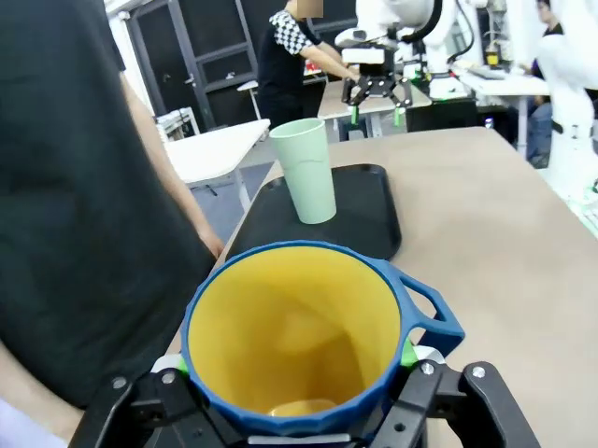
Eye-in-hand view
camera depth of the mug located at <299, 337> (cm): 15.7
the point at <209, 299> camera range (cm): 12.8
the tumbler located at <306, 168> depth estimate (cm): 50.9
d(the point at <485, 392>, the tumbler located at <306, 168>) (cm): 45.3
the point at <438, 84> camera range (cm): 171.7
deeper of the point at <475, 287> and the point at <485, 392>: point at <475, 287>
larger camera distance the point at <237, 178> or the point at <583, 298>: point at <237, 178>
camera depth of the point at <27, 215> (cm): 25.7
